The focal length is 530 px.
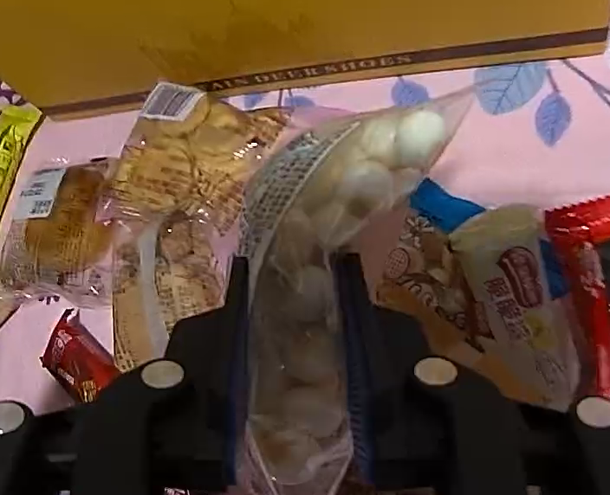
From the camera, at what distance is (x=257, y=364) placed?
0.127 m

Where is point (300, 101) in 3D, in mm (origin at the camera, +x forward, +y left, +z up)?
(248, 2, 69)

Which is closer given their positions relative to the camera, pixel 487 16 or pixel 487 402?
pixel 487 402

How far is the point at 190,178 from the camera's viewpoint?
206 millimetres

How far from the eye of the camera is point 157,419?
2.99 inches

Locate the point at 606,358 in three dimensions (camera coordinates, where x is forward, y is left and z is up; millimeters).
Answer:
(144, -91, -39)

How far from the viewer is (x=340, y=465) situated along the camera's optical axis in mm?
124

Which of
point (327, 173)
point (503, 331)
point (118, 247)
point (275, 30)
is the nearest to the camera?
point (327, 173)

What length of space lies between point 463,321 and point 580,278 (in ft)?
0.132

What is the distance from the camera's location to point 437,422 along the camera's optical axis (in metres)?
0.077

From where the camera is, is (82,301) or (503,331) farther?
(82,301)

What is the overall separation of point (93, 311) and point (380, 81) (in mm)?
180

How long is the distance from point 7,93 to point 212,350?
14.16 inches

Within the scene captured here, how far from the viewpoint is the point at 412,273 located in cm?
18.7

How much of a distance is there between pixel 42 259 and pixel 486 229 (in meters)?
0.209

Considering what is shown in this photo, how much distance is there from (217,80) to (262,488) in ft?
0.624

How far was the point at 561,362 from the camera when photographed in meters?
0.149

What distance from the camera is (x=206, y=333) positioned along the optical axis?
95mm

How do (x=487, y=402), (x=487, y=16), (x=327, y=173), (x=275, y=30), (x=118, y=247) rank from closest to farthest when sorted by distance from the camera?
(x=487, y=402)
(x=327, y=173)
(x=487, y=16)
(x=275, y=30)
(x=118, y=247)

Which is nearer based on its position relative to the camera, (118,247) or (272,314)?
(272,314)

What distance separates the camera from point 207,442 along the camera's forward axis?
0.243ft

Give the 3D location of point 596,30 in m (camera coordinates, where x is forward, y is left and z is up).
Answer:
(0.186, -0.124, 0.085)
